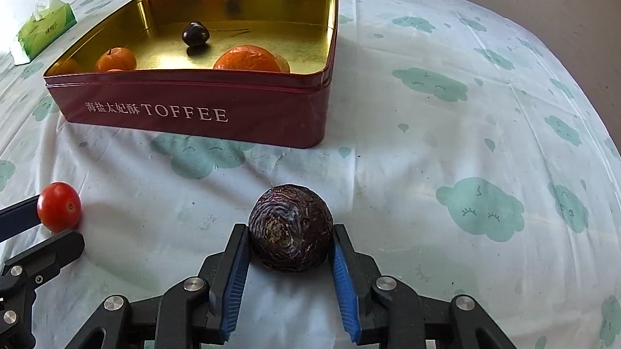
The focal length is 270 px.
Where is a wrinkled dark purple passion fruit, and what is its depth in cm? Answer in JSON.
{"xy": [290, 225], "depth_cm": 10.5}
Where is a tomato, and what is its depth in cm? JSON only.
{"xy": [59, 206], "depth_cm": 11.2}
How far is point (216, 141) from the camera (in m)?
0.168
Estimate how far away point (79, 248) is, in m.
0.114
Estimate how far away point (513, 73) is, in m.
0.242
